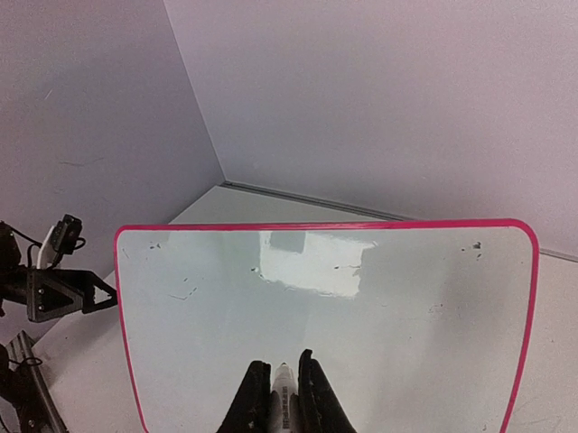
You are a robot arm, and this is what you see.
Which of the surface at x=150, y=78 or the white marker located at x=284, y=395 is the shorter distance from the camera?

The white marker located at x=284, y=395.

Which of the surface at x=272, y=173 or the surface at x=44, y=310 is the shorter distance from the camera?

The surface at x=44, y=310.

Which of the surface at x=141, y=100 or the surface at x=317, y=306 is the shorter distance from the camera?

The surface at x=317, y=306.

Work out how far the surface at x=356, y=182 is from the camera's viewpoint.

About 680 millimetres.

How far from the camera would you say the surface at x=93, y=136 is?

About 634 millimetres.

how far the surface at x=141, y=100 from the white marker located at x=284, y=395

About 814 millimetres.

